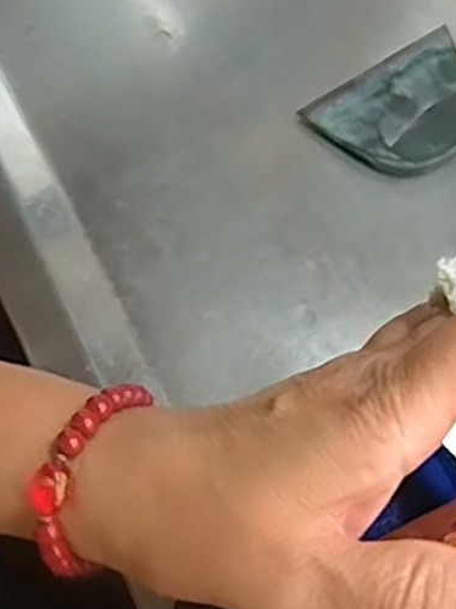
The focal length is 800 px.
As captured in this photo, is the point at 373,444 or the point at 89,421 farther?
the point at 89,421

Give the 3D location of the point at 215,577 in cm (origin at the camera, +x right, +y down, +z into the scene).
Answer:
(-0.3, 6.5, 18.4)

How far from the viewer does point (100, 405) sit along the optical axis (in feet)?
0.731

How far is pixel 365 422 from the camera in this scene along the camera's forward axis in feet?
0.628

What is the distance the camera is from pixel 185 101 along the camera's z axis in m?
0.738

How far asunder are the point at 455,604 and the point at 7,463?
121mm

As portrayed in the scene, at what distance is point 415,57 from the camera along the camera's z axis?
0.398 meters

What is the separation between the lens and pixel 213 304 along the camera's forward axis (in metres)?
0.346

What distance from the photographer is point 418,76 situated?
1.284ft

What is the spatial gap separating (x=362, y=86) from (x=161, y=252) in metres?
0.126

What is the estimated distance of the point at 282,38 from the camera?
716 millimetres

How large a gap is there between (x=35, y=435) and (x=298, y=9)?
22.58 inches

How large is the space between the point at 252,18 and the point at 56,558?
1.918 ft

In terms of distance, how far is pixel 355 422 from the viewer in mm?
193

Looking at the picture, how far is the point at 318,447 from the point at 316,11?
588mm

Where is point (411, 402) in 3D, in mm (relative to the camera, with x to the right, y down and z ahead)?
(45, 24, 193)

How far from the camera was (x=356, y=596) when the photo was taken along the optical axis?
175 millimetres

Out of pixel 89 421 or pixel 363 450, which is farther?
pixel 89 421

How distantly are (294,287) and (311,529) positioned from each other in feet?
0.584

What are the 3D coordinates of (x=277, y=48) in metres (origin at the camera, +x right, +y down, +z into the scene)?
(0.043, -0.217, 0.720)
